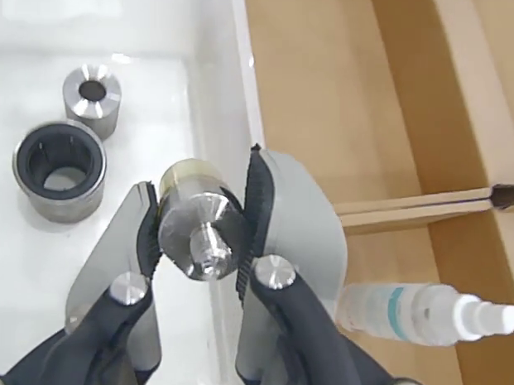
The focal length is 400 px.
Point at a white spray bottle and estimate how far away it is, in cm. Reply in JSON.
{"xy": [420, 313], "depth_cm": 24.1}
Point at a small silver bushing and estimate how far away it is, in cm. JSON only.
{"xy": [93, 93], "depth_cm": 26.4}
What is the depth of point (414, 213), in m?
0.293
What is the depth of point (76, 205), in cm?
23.8
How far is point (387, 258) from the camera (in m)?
0.351
